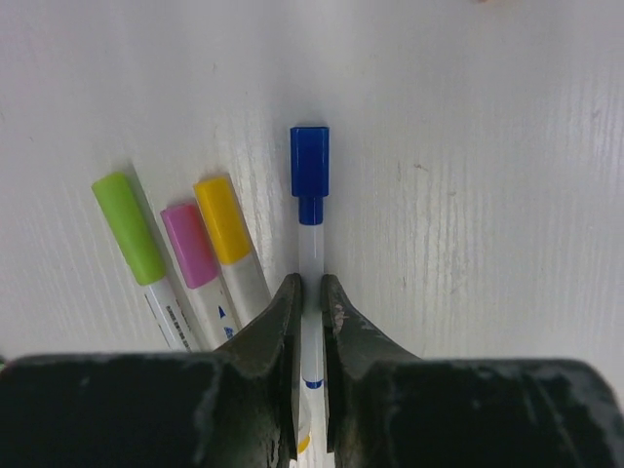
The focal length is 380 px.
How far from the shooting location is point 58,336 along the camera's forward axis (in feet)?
0.531

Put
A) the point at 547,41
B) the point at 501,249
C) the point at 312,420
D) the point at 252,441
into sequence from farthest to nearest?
1. the point at 312,420
2. the point at 501,249
3. the point at 547,41
4. the point at 252,441

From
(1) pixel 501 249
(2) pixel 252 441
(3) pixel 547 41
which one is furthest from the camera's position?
(1) pixel 501 249

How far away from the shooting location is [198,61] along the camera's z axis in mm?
128

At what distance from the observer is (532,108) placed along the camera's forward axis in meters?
0.129

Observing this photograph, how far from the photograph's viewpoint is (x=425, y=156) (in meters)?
0.135

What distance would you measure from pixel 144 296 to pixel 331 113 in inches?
4.08

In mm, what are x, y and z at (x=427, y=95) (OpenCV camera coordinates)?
(37, -47, 129)

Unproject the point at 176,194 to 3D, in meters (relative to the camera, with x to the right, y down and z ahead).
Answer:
(-0.053, -0.014, 0.142)

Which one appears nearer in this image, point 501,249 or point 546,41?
point 546,41

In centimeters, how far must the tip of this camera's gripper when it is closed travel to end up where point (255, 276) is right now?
2.2

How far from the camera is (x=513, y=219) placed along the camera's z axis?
0.140m

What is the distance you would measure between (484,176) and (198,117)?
10.4 cm

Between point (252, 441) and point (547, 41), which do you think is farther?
point (547, 41)

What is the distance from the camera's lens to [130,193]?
0.450 ft

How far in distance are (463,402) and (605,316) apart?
0.158 metres

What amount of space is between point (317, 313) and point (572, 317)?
103mm

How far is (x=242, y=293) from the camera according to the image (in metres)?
0.151

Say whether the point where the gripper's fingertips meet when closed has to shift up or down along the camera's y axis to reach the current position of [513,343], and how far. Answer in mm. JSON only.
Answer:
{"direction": "down", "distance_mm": 26}

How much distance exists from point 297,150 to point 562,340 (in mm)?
131

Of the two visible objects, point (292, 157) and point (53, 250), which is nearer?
point (292, 157)

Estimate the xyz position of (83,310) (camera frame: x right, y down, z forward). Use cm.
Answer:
(-9.8, 3.2, 15.8)

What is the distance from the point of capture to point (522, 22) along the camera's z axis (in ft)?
0.398

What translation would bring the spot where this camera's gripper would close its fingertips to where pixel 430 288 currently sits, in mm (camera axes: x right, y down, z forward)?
(47, 2, 0)

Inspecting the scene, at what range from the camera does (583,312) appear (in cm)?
15.0

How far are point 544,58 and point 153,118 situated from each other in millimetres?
135

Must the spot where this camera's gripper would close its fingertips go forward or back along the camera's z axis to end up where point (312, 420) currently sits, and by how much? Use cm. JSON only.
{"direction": "forward", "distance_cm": 2.1}
